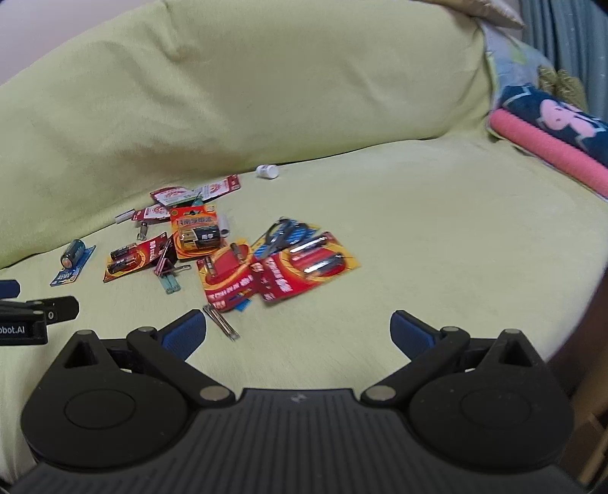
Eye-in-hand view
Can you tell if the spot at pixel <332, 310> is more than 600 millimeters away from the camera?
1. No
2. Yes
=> 1
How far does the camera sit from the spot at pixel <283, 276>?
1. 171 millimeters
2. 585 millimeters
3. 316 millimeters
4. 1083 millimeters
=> 3
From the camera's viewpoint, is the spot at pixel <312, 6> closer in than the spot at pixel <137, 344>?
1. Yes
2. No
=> 2
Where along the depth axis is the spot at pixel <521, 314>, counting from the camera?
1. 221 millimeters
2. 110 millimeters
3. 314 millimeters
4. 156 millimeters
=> 1
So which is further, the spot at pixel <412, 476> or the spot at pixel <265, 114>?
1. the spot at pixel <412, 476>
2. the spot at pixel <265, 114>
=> 2
